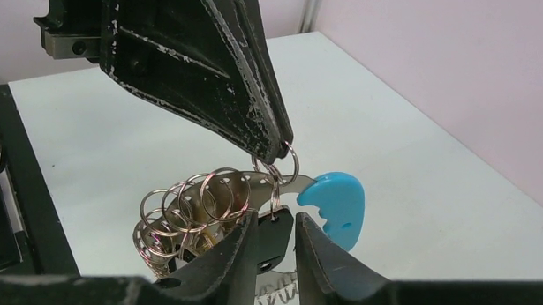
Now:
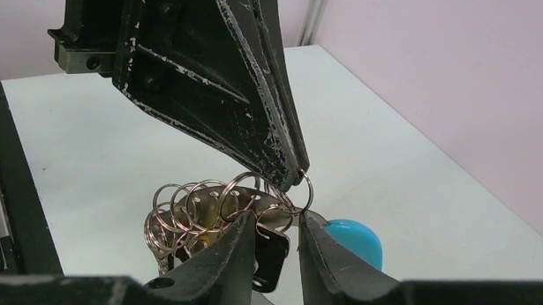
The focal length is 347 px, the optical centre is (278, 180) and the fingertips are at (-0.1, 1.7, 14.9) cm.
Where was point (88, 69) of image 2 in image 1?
[75, 54]
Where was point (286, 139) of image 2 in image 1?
[267, 111]
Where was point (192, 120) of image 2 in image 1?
[178, 99]
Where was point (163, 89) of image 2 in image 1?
[150, 72]
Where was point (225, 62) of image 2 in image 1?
[204, 38]
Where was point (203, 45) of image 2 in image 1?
[182, 23]
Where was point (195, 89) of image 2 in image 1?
[179, 69]
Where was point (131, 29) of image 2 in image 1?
[112, 12]
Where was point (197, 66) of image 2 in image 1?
[178, 45]
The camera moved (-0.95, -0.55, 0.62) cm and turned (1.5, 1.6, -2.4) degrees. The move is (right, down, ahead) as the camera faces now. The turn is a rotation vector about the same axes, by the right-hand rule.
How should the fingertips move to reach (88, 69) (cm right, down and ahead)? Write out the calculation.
Same point in image 1: (75, 54)
Lens distortion: too large to triangulate
Depth by eye ≈ 14.5 cm
Right of the camera ≈ -8.1 cm
Down from the camera ≈ -4.7 cm
From the fingertips = (right, down, depth) − fingertips = (-8.1, -4.7, 14.5) − (-0.1, 1.7, 14.9) = (-8.0, -6.4, -0.4) cm
Between the fingers? no
